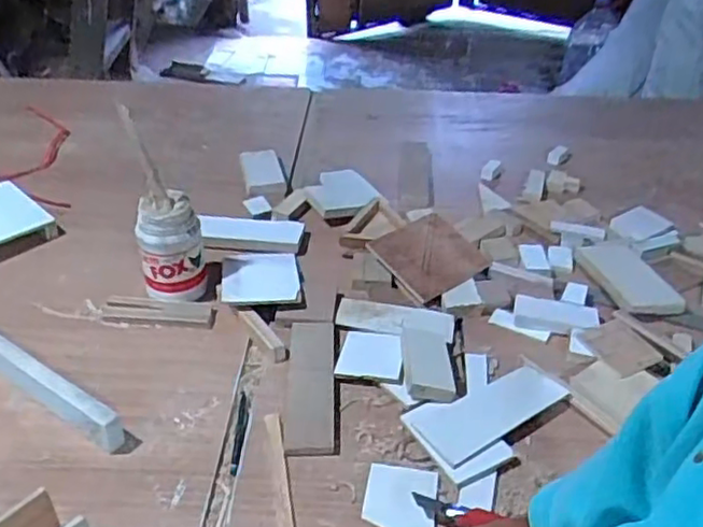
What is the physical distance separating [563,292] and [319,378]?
35.0cm

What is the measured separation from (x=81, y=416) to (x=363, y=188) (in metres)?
0.55

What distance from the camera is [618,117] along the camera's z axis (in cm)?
132.8

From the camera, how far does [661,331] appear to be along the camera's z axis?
0.86 metres

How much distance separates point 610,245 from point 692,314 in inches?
6.14

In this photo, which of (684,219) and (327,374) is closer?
(327,374)

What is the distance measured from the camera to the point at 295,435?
724mm

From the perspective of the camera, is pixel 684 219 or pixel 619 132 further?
pixel 619 132

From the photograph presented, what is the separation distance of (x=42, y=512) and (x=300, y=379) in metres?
0.29

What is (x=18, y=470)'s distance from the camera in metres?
0.70

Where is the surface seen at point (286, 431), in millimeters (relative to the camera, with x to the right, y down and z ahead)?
(-67, 174, 725)

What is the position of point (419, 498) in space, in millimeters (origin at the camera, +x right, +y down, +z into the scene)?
(64, 221, 658)

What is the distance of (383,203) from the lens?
3.456 ft

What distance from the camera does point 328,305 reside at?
2.930 ft

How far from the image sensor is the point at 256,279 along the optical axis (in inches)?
37.38

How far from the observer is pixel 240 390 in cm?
79.2

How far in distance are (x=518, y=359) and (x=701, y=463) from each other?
585 mm

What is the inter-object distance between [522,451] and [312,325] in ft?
0.95

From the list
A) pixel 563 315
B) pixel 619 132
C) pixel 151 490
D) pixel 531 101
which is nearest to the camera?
pixel 151 490

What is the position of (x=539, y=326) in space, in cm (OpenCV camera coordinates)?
(23.4, 7.8, 87.1)

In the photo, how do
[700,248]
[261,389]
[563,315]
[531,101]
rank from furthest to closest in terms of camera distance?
[531,101], [700,248], [563,315], [261,389]

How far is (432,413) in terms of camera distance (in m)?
0.75

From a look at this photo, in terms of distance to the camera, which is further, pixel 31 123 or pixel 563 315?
pixel 31 123
